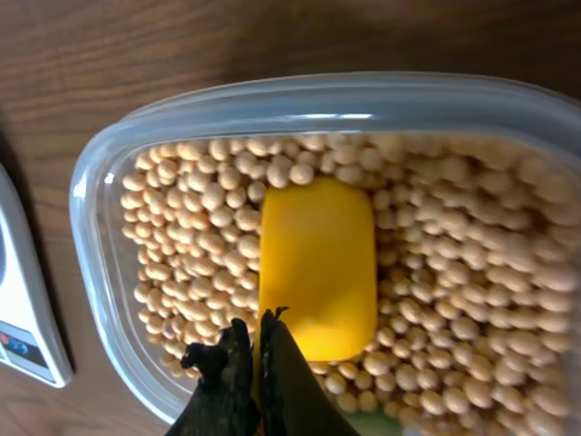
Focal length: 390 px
How long is it, the bright yellow scoop at x=317, y=240, in centimeters?

Around 5.4 cm long.

